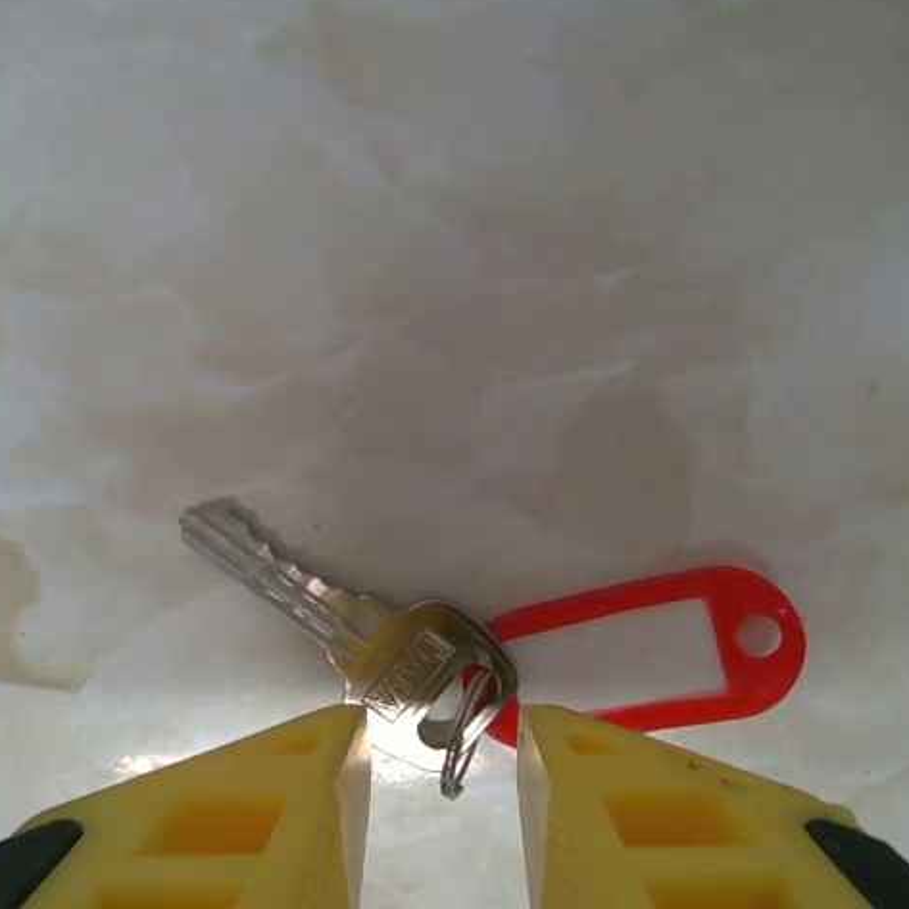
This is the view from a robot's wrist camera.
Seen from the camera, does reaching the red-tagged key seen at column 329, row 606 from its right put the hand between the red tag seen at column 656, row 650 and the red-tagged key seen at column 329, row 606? yes
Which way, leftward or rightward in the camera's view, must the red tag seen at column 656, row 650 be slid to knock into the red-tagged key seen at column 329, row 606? leftward
